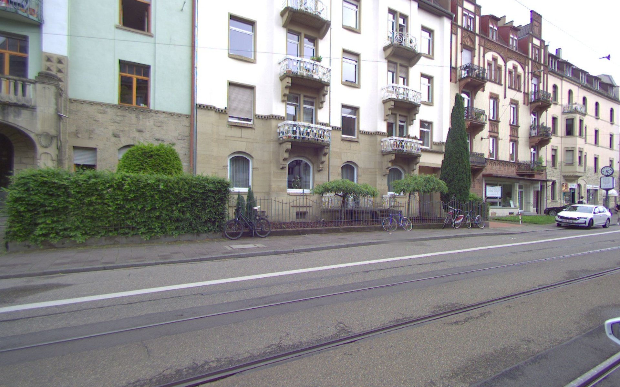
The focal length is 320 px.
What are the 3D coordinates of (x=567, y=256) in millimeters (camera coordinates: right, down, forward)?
(6868, 1561, 8552)

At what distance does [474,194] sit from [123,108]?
22959 mm

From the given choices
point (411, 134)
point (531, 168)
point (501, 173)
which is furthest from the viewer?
point (531, 168)

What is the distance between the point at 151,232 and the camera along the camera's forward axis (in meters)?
9.66

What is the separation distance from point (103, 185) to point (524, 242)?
45.0ft

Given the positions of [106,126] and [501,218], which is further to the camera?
[501,218]

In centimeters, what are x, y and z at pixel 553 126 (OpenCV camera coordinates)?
(2710, -755, 3577)

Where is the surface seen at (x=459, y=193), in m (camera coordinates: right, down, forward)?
(8.34, -0.14, 18.07)

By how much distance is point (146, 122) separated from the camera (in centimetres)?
1485

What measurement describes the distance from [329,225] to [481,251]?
5.56 m

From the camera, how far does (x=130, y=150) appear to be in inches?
415

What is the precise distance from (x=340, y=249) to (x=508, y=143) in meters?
30.7

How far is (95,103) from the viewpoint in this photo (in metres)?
13.9

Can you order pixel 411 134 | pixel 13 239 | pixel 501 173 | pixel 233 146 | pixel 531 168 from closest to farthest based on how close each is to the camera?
pixel 13 239
pixel 233 146
pixel 411 134
pixel 501 173
pixel 531 168

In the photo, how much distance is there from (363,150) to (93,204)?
16.4 m

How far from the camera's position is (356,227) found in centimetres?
1353

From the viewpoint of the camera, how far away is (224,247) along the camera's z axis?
8859mm

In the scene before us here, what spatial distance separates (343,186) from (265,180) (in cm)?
489

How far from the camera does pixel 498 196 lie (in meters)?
30.0

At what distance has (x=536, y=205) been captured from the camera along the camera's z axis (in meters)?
34.6

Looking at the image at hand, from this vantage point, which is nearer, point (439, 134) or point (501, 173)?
point (439, 134)

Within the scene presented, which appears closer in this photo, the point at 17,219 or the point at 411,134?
the point at 17,219

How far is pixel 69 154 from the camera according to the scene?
13.4m
